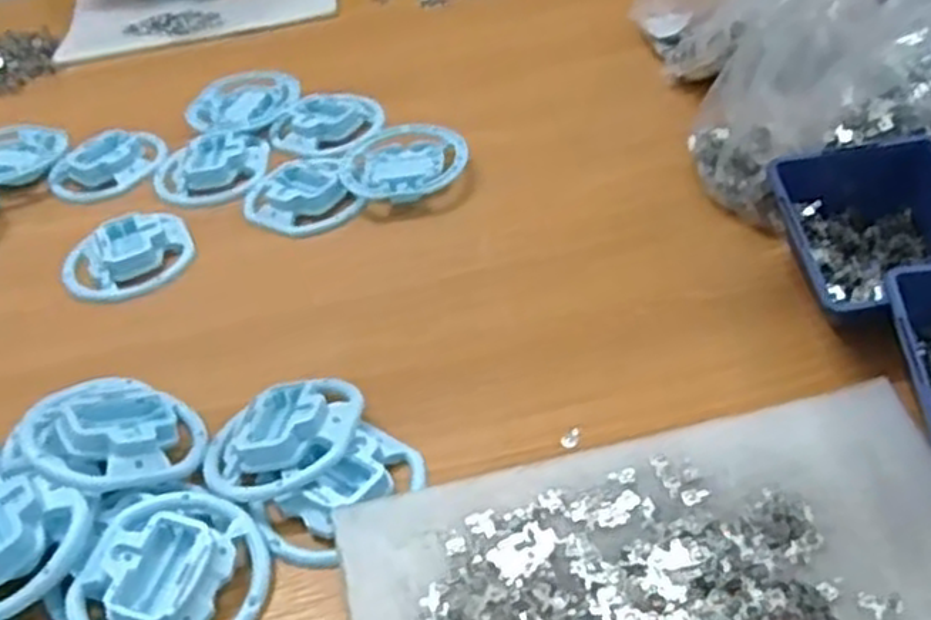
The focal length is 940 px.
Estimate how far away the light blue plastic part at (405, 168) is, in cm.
78.4
